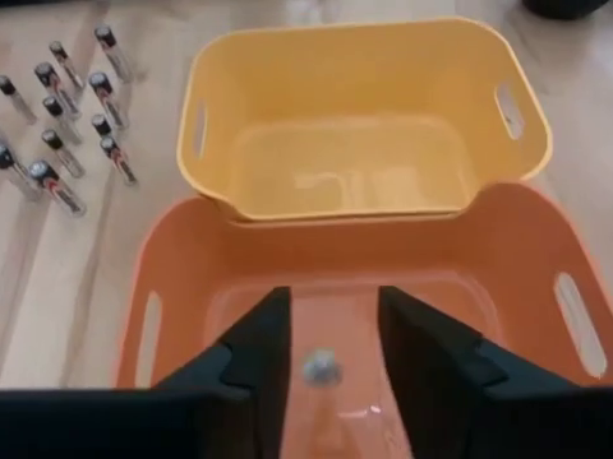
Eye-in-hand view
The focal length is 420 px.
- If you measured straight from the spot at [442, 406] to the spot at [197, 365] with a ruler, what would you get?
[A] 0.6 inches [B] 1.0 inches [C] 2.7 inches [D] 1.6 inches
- [D]
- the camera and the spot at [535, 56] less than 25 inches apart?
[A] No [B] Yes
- [B]
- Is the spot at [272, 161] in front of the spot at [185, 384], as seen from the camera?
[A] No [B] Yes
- [A]
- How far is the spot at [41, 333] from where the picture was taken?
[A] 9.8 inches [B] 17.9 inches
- [A]
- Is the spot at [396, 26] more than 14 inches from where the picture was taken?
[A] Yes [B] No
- [B]
